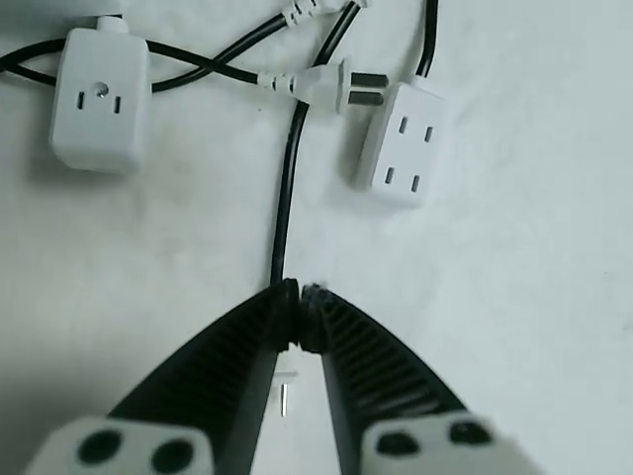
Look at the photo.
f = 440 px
(1) depth of the single socket at (99, 99)
[1] 24cm [2] 16cm
Solution: [2]
(2) What distance separates point (457, 270) from the single socket at (99, 99)?
[1] 32cm [2] 17cm
Solution: [2]
(3) Now determine: point (457, 270) or the two-outlet socket at (402, 144), which is farther from the camera?
[1] point (457, 270) [2] the two-outlet socket at (402, 144)
Solution: [1]
(4) I'd like the distance from the camera to the plug at (331, 87).
[1] 19cm [2] 49cm [3] 30cm
Solution: [1]
(5) Is point (123, 43) further back in the scene than point (380, 86)?
[1] No [2] Yes
Solution: [1]
(6) Q: distance between the plug at (331, 87) and the two-outlet socket at (402, 144)?
[1] 7cm [2] 2cm [3] 4cm
Solution: [3]
(7) Find out if point (105, 404) is farther than 30cm from the camera
[1] No [2] Yes
Solution: [1]
